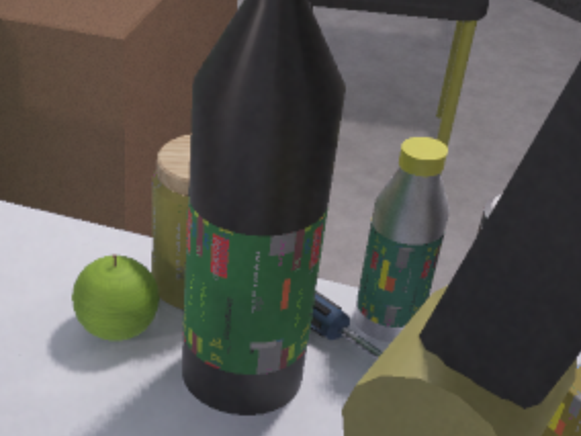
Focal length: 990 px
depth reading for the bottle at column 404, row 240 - 28.3 in
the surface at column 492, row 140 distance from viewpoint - 105.8 in
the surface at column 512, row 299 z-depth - 16.5 in
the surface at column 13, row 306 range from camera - 29.9 in
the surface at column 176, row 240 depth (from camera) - 28.9 in
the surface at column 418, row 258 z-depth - 28.6 in
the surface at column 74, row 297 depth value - 28.2 in
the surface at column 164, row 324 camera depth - 30.0 in
